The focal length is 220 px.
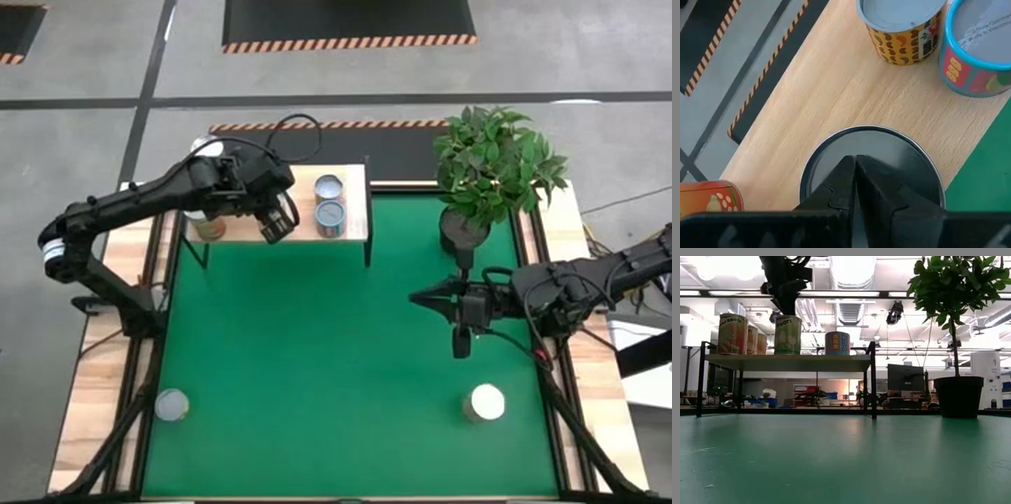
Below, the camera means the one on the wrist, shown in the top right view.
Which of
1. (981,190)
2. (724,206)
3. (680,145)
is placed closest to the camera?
(724,206)

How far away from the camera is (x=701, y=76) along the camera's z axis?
1689mm

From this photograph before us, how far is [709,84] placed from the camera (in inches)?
64.99

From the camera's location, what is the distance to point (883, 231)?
0.065 meters

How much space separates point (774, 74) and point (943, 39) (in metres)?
1.447

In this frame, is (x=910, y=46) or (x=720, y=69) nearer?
(x=910, y=46)

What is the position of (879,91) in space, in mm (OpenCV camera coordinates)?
(31, -30, 209)

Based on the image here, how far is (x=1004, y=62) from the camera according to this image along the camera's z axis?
0.433 ft

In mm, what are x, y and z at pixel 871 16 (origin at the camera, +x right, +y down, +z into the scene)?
(19, -78, 164)

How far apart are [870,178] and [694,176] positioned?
1881 millimetres

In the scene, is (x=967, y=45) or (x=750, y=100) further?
(x=750, y=100)

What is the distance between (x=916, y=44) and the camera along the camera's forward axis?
0.562 feet

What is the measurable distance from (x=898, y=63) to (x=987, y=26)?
0.073 meters

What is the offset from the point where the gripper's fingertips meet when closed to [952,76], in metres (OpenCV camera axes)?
(0.074, -0.055, 0.059)

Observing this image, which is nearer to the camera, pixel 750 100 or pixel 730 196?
pixel 730 196

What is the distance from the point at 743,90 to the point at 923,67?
5.110 feet

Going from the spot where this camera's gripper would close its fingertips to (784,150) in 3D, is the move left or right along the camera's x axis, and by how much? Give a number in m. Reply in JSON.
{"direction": "left", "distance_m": 0.069}

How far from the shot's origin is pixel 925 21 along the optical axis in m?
0.147

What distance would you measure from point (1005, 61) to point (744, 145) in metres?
0.243

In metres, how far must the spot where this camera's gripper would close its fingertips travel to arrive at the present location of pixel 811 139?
0.119

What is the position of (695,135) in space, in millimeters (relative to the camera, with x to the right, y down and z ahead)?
(-1130, 86, 1618)

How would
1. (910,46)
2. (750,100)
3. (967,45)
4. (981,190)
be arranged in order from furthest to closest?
(750,100), (981,190), (910,46), (967,45)

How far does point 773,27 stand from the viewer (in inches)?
60.49

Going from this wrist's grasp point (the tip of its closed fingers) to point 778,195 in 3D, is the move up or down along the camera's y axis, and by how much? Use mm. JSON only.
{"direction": "down", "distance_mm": 53}

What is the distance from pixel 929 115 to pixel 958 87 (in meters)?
0.031

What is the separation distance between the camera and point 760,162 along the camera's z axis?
236 millimetres

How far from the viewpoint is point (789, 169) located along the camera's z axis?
224mm
